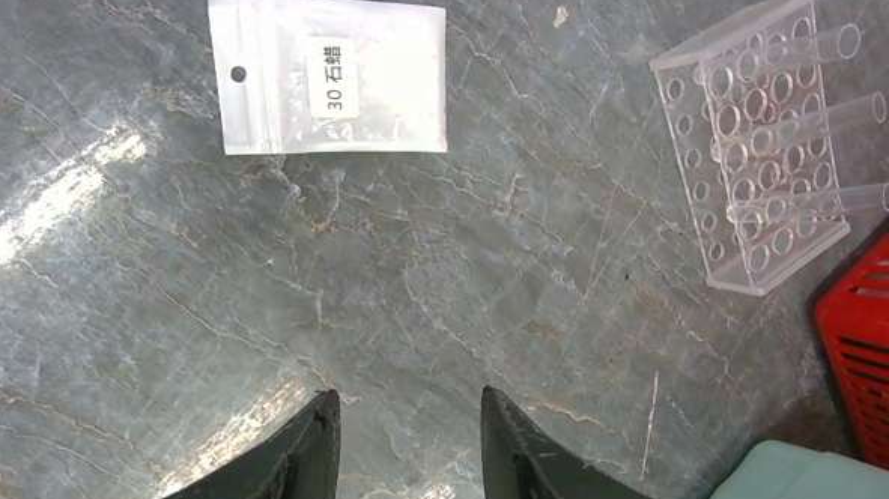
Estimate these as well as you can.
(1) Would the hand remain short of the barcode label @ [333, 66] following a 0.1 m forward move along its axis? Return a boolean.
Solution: true
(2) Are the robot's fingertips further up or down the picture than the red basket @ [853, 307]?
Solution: In the picture, the robot's fingertips appear further down.
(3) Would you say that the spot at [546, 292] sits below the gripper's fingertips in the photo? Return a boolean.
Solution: False.
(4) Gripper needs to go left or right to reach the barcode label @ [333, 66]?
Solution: Left.
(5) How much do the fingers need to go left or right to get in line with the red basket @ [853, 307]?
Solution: It's 0.268 m right.
